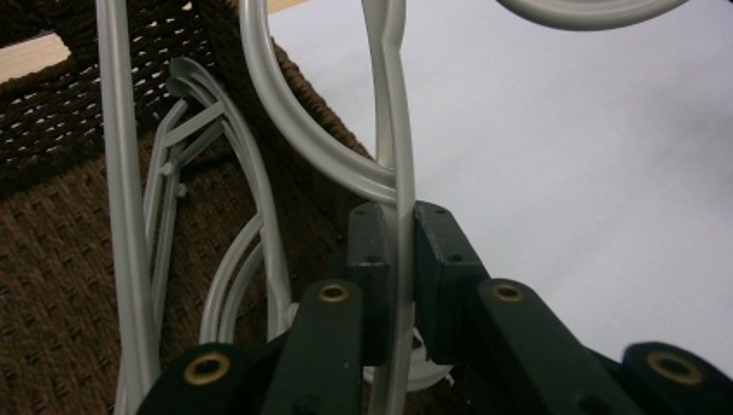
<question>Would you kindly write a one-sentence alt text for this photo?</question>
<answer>A dark robotic gripper holds a pale plastic hanger beside a brown woven basket with another hanger inside.</answer>
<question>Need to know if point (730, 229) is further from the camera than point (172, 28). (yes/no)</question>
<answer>yes</answer>
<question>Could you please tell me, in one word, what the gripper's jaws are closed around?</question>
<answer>Hanger</answer>
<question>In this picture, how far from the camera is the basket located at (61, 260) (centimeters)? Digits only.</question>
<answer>24.3</answer>
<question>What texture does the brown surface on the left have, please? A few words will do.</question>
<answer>Woven, like wicker</answer>
